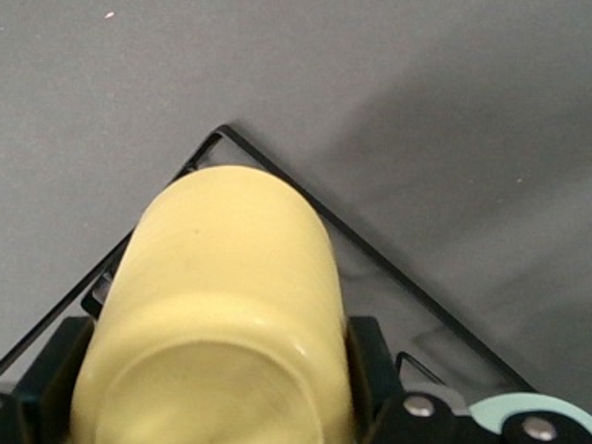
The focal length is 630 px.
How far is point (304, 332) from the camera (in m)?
0.132
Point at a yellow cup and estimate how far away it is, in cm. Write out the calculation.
Location: (213, 402)
Opposite edges: (91, 343), (343, 343)
Apparent size = 343 - 91 = 252 px
Physical size ≈ 5.6 cm
Distance from the camera = focal length · physical size / apparent size = 630 · 5.6 / 252 = 14.0 cm
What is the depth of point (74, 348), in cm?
14.4
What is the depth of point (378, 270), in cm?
31.4
